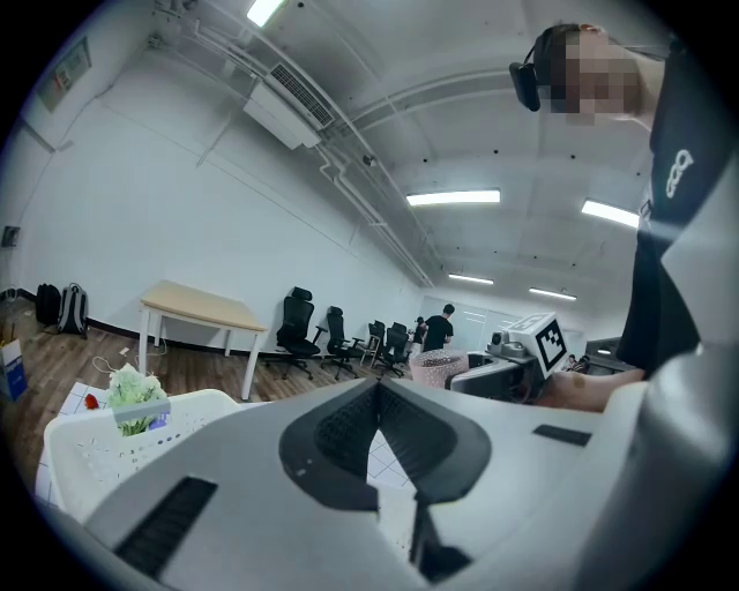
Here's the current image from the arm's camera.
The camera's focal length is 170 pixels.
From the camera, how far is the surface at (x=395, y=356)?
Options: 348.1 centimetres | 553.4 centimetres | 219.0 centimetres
348.1 centimetres
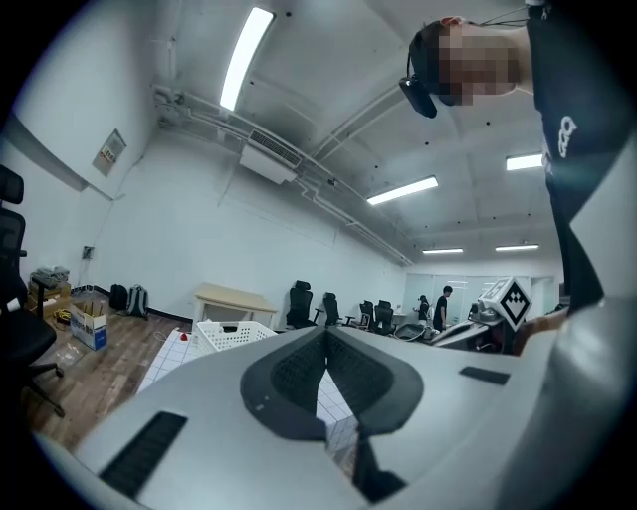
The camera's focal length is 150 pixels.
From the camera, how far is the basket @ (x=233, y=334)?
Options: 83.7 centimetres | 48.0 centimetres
48.0 centimetres
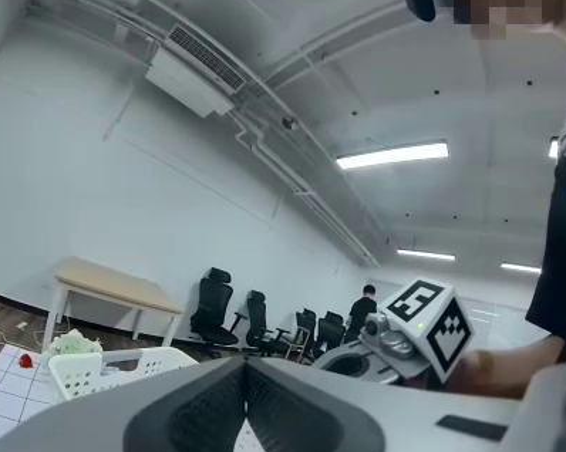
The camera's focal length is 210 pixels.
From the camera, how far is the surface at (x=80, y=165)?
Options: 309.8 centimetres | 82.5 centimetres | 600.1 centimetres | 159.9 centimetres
159.9 centimetres
